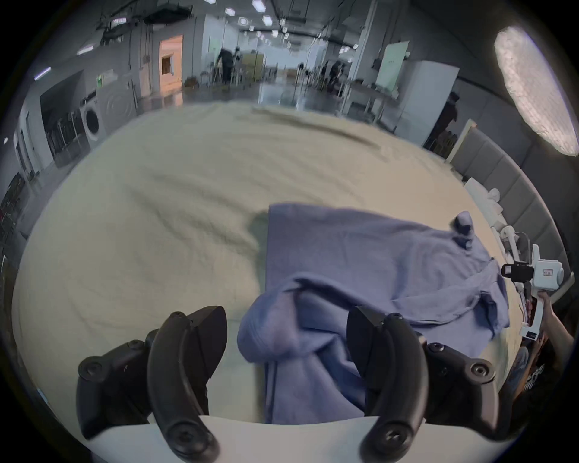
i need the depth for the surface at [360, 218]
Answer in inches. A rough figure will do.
9 in.

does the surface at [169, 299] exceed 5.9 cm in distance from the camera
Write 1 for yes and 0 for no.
1

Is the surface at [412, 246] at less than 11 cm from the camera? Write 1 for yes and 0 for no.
0

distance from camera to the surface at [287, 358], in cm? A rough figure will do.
12 cm.

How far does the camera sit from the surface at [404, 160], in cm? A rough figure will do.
47 cm.

